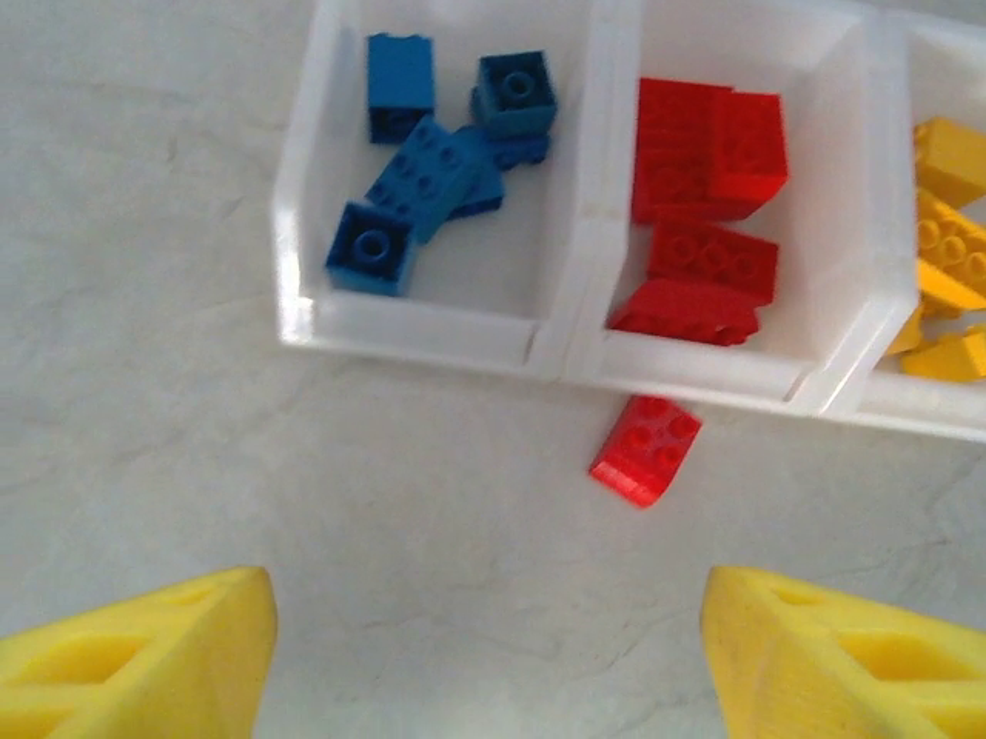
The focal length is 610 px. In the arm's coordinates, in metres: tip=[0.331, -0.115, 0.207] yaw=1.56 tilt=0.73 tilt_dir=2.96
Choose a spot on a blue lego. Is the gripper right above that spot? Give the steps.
Blue lego: pixel (398, 62)
Spot straight below the gripper: (423, 555)
Offset right in the image ≈ -0.019 m
Offset up in the image ≈ 0.225 m
Image right, in the arm's axes = (cos(yaw), sin(yaw)) = (cos(1.56), sin(1.56)) = (0.011, 1.000)
Image up, in the arm's axes = (-sin(yaw), cos(yaw)) = (-1.000, 0.011)
Move = offset right * image right + offset up * image up = -0.019 * (0.011, 1.000) + 0.225 * (-1.000, 0.011) = (-0.225, -0.017) m
New position = tip + move = (0.331, -0.115) + (-0.225, -0.017) = (0.106, -0.132) m
Length of the move = sqrt((-0.225)^2 + (-0.017)^2) = 0.226 m
Lined up (within 0.02 m)? 0.226 >= 0.02, so no
